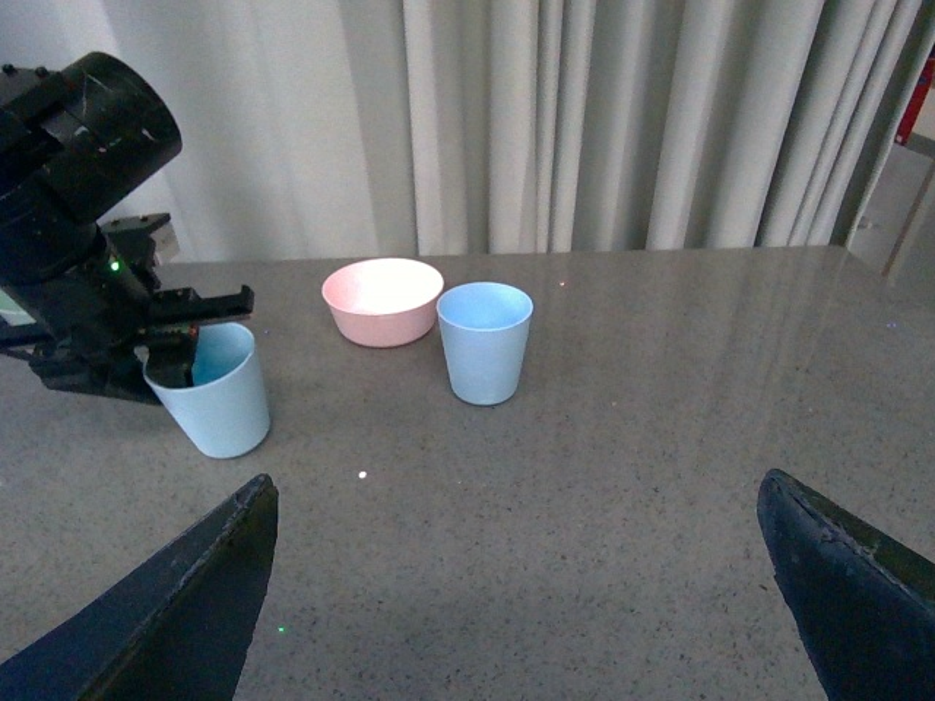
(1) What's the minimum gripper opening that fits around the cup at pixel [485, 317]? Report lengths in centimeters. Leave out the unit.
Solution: 6
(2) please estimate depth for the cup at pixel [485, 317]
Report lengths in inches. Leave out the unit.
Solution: 20
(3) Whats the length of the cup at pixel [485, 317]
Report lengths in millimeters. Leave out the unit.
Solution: 105
